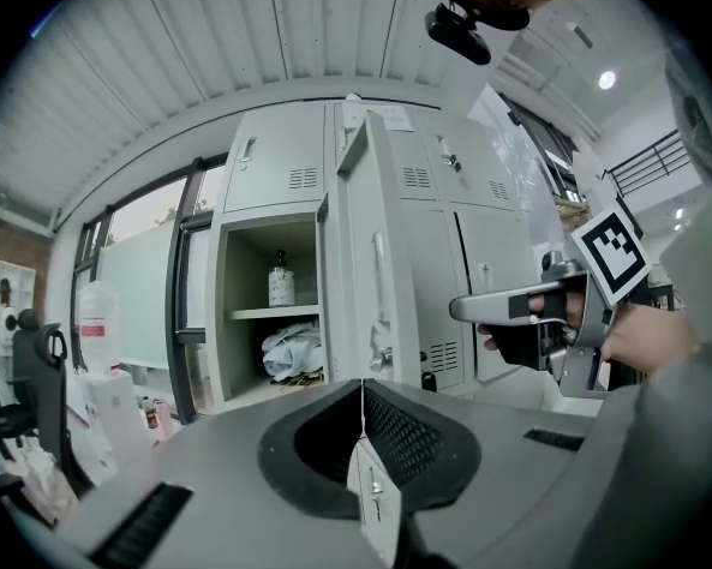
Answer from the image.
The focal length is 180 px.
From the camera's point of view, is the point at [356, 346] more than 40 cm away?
No.
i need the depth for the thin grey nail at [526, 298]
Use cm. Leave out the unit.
Not found.
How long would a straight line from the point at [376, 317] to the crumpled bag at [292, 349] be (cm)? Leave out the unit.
35.1
